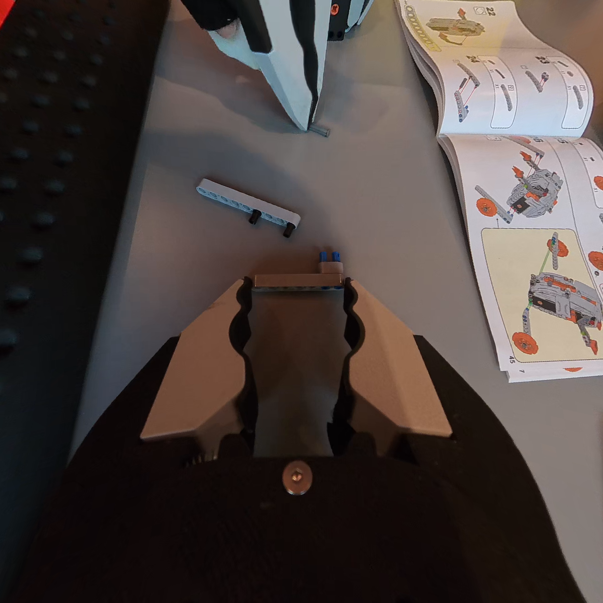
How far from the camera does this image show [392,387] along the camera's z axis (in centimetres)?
7.3

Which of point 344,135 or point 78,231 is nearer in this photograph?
point 78,231

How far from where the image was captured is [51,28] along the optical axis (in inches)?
7.02

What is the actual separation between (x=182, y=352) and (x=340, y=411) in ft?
0.293

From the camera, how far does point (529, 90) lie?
0.196 metres

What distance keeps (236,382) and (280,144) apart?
18.1cm

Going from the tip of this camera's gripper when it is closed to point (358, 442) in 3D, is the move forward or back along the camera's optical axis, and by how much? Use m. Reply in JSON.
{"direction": "back", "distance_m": 0.094}

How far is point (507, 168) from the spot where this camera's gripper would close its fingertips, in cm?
17.5

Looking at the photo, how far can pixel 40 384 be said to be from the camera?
0.116m

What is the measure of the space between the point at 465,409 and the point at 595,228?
217 millimetres

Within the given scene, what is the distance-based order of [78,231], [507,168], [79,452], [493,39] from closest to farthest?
[79,452] < [78,231] < [507,168] < [493,39]

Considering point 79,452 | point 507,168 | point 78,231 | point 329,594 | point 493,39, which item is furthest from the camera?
point 493,39

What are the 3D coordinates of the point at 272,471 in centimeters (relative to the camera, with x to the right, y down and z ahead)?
(-0.6, 3.4, 5.1)

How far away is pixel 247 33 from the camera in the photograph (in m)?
0.126

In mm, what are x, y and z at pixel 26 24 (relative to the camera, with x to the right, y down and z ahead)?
(-192, -194, 177)

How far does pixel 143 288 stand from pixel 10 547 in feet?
0.386

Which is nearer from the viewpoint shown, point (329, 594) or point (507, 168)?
point (329, 594)

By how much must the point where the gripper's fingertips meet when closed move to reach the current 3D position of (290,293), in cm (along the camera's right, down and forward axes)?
(-0.5, 0.8, 0.1)

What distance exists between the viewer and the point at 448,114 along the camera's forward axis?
192 millimetres

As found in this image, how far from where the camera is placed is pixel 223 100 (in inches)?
7.81

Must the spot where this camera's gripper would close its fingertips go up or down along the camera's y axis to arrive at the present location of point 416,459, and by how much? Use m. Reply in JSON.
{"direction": "down", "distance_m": 0.048}

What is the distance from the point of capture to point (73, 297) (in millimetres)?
131

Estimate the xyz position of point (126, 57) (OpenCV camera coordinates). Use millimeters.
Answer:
(-126, -175, 182)

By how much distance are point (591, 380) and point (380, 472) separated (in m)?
0.186

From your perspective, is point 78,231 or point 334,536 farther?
point 78,231

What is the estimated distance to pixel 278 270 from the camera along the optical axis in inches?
6.24

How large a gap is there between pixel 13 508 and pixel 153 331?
8.4cm
